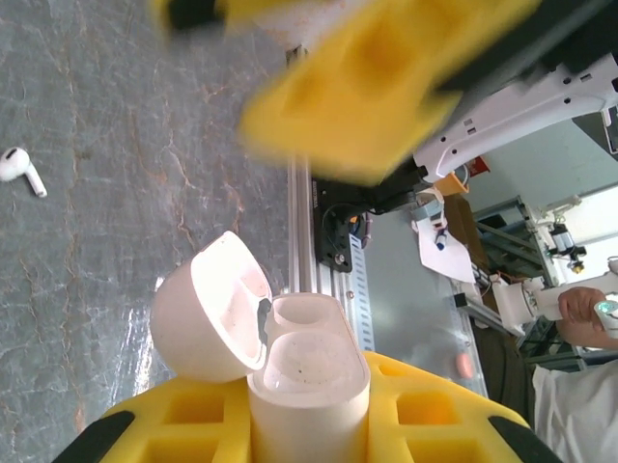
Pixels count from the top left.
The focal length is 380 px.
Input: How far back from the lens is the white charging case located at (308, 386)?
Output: About 64 millimeters.
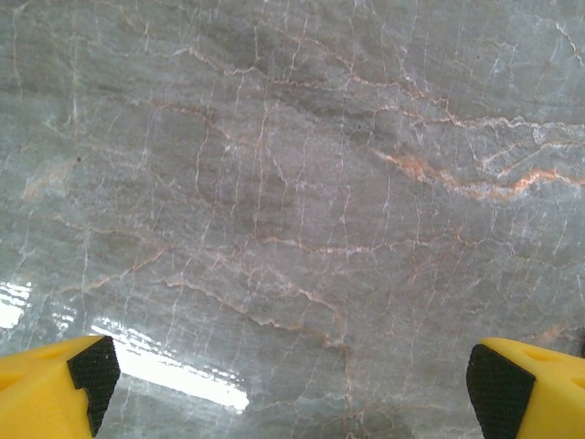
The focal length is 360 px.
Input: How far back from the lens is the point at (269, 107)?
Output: About 158 millimeters.
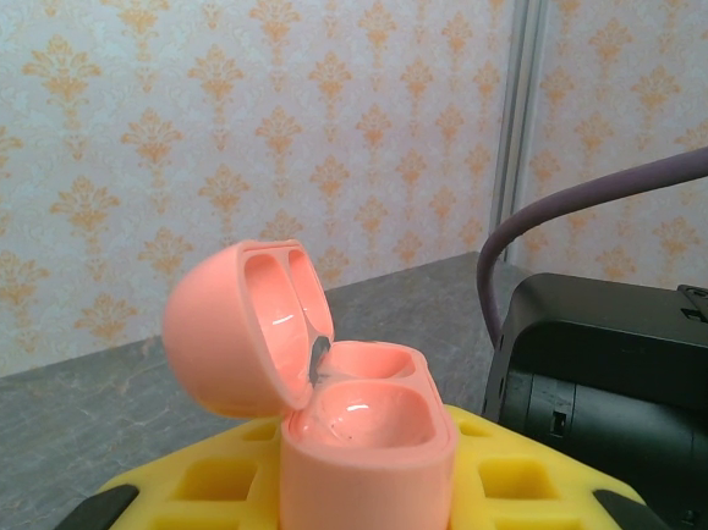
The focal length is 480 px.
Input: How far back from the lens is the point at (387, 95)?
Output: About 640 millimeters.
